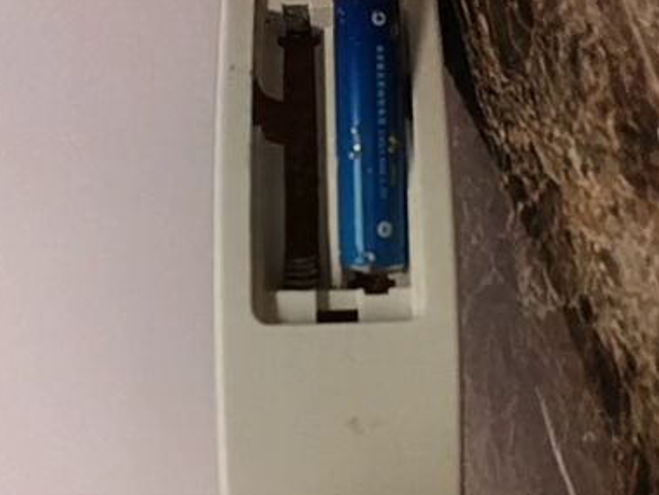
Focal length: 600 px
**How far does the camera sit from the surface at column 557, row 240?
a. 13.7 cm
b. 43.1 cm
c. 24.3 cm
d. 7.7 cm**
d.

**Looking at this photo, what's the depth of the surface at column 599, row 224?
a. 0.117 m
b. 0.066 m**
b.

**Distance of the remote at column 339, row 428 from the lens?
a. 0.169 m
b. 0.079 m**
b.

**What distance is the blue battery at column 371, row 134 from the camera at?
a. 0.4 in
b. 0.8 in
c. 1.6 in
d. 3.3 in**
d.

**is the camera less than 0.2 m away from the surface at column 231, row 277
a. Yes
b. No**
a.

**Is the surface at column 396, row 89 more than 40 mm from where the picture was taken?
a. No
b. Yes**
b.

